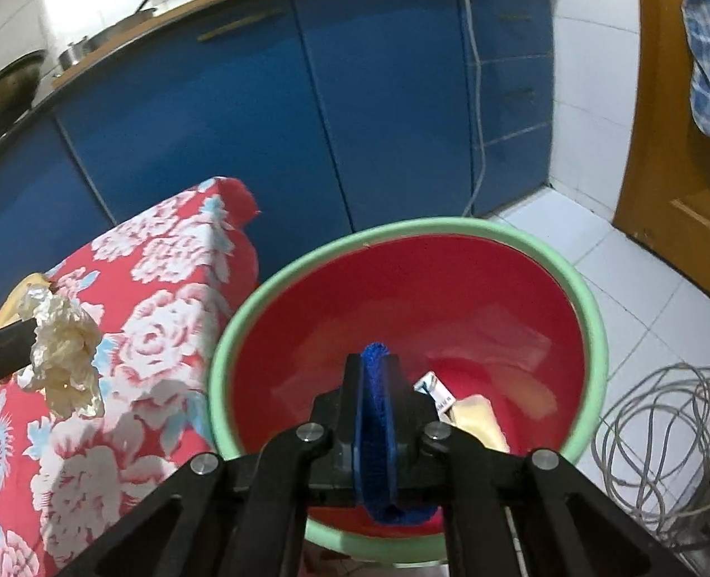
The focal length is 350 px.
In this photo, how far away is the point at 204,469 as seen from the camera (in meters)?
0.07

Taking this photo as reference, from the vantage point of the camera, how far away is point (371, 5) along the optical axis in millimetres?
497

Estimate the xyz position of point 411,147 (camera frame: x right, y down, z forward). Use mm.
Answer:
(130, -329, 747)

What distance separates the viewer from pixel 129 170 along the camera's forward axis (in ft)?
1.65

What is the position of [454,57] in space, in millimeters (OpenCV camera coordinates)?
(224, -530, 638)

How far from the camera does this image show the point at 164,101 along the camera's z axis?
1.513ft

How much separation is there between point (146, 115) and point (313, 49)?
0.33m

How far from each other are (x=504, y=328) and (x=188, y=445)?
0.847 ft

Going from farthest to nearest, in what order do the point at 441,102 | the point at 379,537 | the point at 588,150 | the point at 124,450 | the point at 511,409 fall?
the point at 588,150, the point at 441,102, the point at 511,409, the point at 124,450, the point at 379,537

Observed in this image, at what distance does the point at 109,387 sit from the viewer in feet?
0.67

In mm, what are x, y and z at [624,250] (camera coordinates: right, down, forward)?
(826, -109, 814)

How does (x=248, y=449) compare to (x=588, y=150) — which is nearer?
(x=248, y=449)

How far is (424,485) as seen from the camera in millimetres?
66

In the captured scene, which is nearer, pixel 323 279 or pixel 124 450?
pixel 124 450

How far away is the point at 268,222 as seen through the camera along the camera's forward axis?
0.70 m

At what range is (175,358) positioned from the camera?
0.21 metres

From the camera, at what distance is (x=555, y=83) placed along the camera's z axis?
80.2 cm

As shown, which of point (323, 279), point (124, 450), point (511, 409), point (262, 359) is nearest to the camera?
point (124, 450)

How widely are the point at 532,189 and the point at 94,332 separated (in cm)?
123.8

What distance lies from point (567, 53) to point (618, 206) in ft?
1.65

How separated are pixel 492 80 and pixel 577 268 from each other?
56.8 centimetres

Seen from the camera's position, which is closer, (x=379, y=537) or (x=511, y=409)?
(x=379, y=537)

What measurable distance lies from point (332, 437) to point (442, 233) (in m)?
0.22
